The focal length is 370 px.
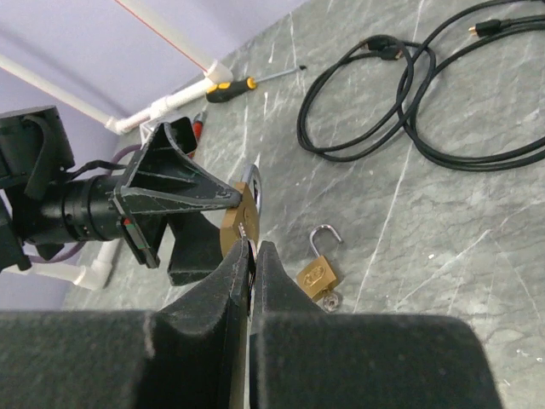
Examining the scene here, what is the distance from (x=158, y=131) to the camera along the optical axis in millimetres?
312

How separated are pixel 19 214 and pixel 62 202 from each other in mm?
39

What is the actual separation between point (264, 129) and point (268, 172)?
0.079 meters

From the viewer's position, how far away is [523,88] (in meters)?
0.306

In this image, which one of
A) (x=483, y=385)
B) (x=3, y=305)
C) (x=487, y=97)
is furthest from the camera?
(x=3, y=305)

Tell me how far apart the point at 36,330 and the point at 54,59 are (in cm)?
91.7

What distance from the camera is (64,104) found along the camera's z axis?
84.6cm

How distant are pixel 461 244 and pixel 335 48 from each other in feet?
1.047

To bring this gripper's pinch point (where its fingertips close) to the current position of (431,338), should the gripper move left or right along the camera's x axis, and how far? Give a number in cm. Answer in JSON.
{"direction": "right", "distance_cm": 2.1}

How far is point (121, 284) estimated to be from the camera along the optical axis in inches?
23.94

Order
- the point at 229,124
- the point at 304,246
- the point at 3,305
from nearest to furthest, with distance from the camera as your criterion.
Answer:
the point at 304,246 → the point at 229,124 → the point at 3,305

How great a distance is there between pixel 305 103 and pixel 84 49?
0.529 m

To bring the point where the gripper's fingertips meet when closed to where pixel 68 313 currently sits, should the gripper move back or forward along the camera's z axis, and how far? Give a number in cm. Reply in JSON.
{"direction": "back", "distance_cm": 11.6}

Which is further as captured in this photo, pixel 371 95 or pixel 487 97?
pixel 371 95

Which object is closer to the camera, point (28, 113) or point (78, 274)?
point (28, 113)

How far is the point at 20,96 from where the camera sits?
30.40 inches

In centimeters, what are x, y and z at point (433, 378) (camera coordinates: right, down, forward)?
(1.3, 1.4, 3.0)

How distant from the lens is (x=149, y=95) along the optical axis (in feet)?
2.752

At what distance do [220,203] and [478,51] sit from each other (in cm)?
28.8

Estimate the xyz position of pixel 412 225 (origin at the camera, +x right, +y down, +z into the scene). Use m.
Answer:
(0.121, 0.018, 0.321)

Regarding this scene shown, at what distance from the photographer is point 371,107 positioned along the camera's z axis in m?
0.406

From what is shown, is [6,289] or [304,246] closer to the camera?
[304,246]

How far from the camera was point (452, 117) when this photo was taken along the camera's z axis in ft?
1.109

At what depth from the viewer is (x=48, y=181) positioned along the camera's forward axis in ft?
0.992

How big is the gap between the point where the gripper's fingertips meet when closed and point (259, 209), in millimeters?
228

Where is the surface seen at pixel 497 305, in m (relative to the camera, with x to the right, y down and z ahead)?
(0.156, 0.070, 0.256)

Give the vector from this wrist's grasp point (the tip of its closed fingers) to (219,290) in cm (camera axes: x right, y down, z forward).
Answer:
(-0.6, 0.3, -5.8)
